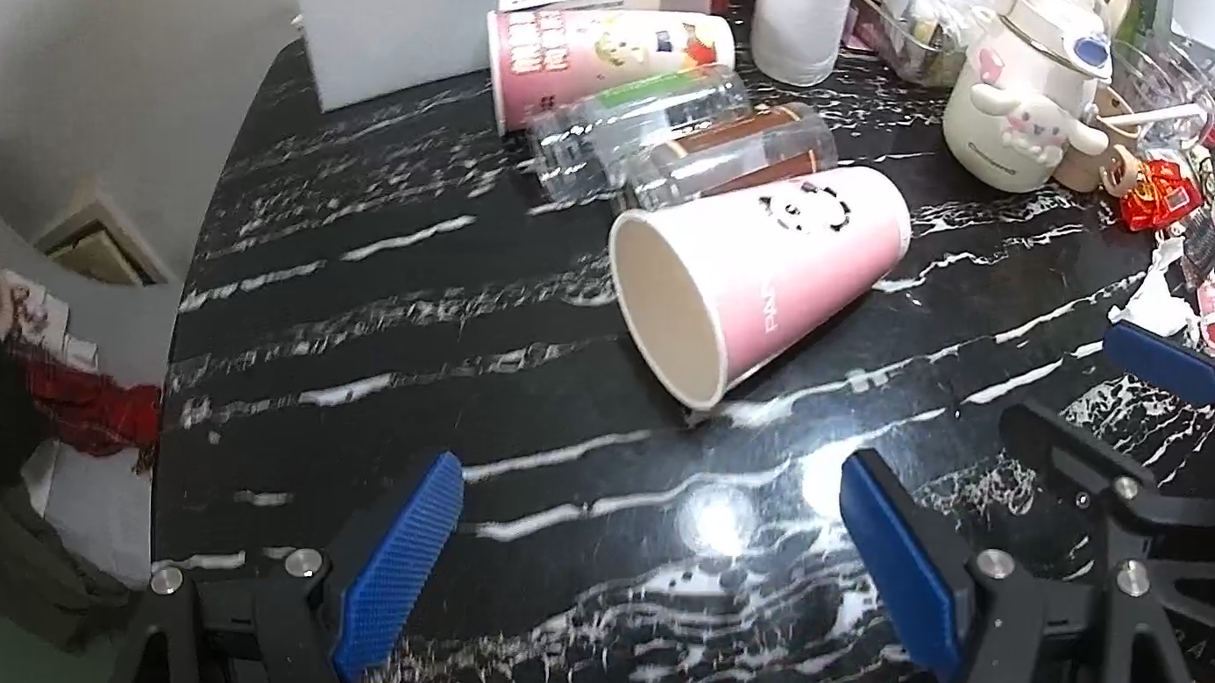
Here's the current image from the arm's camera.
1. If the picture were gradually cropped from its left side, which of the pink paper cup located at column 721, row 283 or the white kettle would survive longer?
The white kettle
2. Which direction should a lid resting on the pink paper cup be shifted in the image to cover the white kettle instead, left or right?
Right
